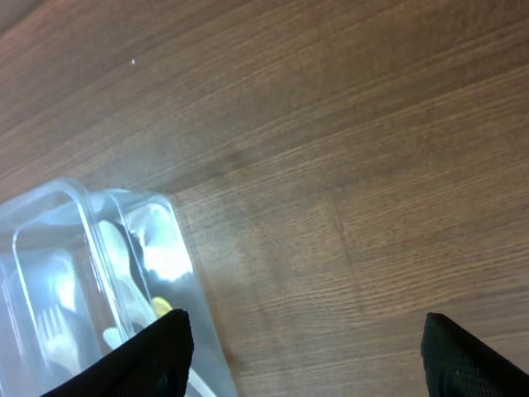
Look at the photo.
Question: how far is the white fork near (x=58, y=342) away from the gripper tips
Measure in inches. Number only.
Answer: 15.5

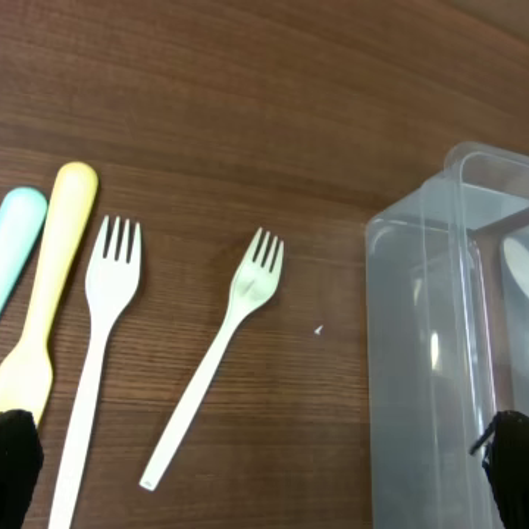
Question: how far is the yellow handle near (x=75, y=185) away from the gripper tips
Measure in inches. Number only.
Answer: 8.4

